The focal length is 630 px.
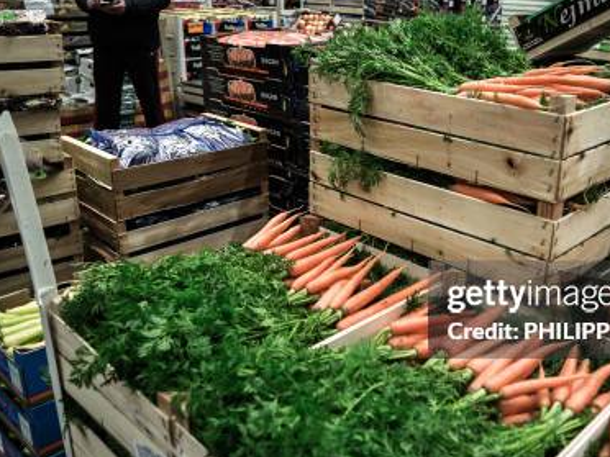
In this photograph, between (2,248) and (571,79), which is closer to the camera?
(571,79)

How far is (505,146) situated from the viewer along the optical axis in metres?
2.23

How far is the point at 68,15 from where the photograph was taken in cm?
987

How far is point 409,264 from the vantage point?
2.74m

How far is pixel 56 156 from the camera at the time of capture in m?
3.41

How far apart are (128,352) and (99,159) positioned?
78.8 inches

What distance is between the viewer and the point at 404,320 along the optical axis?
2238 millimetres

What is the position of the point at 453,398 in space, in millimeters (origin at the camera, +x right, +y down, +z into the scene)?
(444, 508, 1881)

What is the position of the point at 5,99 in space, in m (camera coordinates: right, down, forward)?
(-1.50, -0.66, 3.22)

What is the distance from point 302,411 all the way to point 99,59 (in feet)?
15.3

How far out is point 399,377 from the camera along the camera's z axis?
70.1 inches

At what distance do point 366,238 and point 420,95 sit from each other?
764 mm

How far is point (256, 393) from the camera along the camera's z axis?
163cm

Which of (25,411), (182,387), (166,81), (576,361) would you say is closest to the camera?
(182,387)

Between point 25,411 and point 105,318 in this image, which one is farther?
point 25,411

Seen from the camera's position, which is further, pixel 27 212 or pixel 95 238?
pixel 95 238

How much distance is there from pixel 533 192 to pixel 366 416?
109 cm

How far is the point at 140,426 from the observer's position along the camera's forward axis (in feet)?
6.34

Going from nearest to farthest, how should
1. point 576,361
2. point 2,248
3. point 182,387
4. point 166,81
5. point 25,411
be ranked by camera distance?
point 182,387, point 576,361, point 25,411, point 2,248, point 166,81

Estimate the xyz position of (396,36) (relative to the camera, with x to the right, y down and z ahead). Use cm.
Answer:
(43, -91, 293)

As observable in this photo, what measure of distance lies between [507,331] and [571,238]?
0.43m

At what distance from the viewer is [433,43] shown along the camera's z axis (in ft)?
9.55

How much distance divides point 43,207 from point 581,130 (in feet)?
8.93
